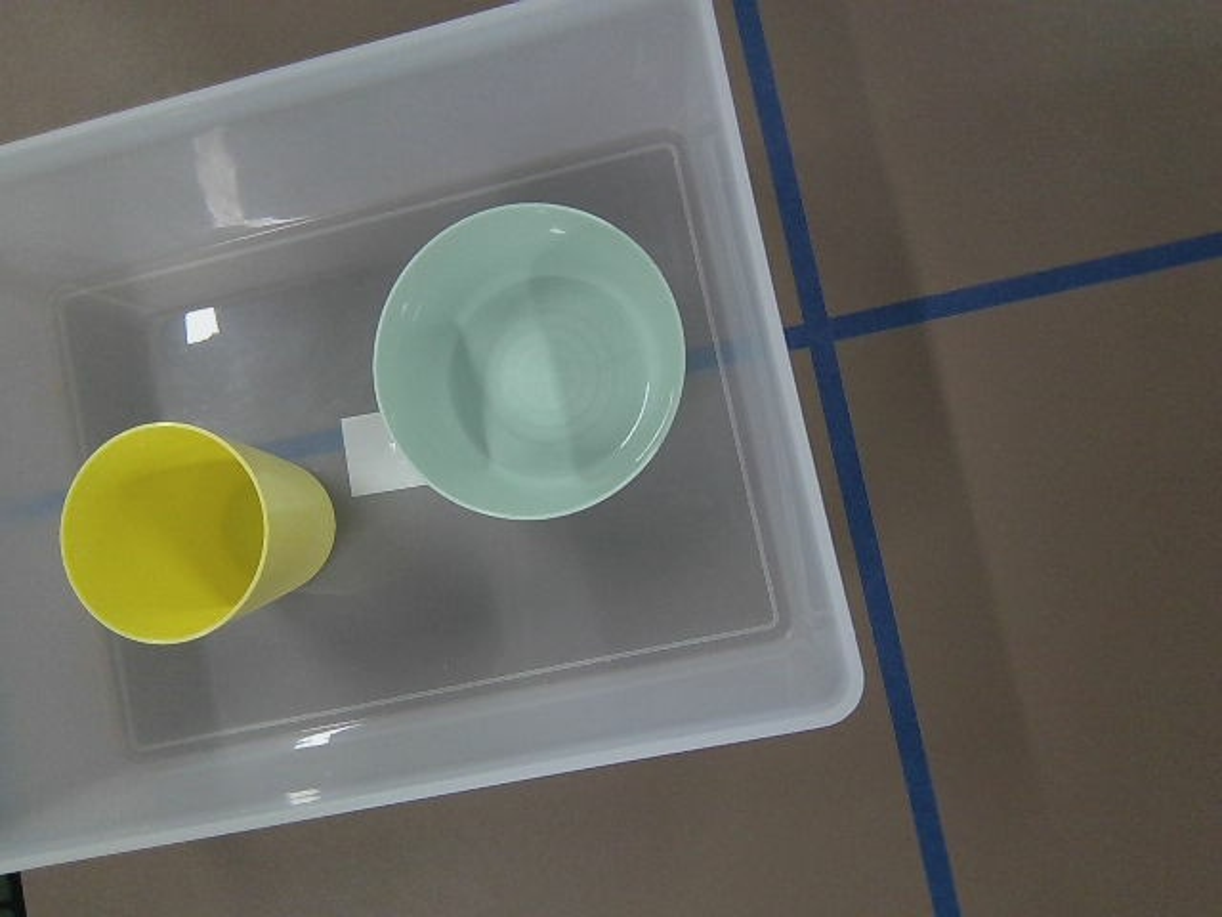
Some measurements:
- Grasp planning: width of the mint-green bowl?
A. 0.445 m B. 0.121 m C. 0.232 m D. 0.852 m
- B
- Please tell me the depth of the mint-green bowl as seen from the camera.
A. 0.380 m B. 0.220 m
- A
